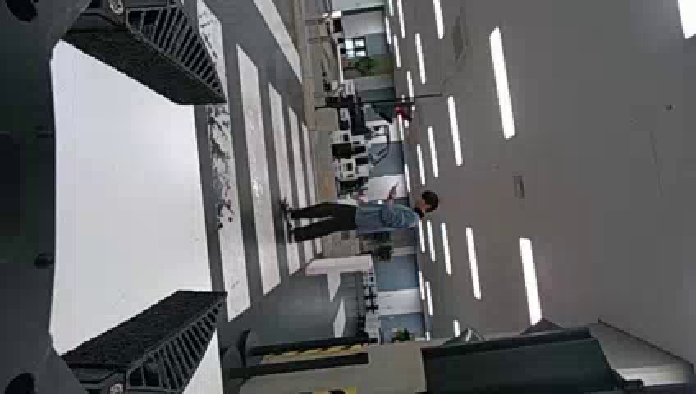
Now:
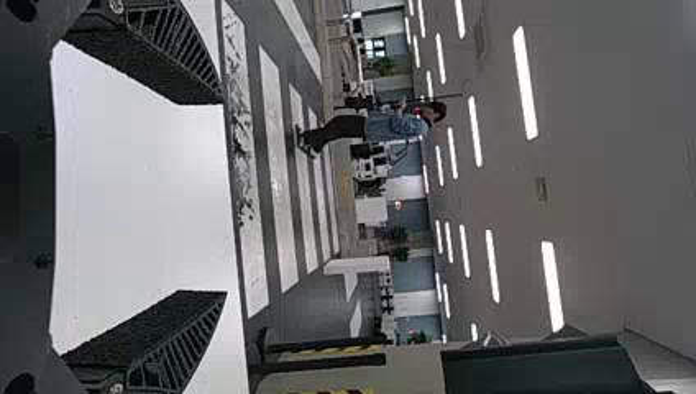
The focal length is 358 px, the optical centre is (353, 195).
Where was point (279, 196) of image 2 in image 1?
[260, 196]
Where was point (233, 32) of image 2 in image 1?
[210, 30]
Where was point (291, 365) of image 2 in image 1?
[273, 367]
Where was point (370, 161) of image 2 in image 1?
[351, 161]
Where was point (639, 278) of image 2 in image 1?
[611, 271]
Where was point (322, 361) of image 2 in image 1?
[304, 363]
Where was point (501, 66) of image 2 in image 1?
[479, 66]
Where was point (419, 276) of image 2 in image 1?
[402, 275]
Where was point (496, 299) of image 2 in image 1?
[477, 296]
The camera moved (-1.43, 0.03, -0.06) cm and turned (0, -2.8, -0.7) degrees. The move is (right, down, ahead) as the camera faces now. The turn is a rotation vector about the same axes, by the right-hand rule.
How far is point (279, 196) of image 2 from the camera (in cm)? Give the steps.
Same point in image 1: (260, 196)
Lens distortion: small
Corrected for the turn = (260, 196) rotated by (0, 2.8, 0.7) degrees = (278, 195)
Parallax in x = 278 - 279 = -1 px, too small to triangulate
Depth by eye ≈ 332.8 cm
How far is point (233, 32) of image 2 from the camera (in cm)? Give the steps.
Same point in image 1: (210, 30)
Lens distortion: small
Corrected for the turn = (210, 30) rotated by (0, 2.8, 0.7) degrees = (232, 31)
Parallax in x = 232 - 233 = -1 px, too small to triangulate
Depth by eye ≈ 266.7 cm
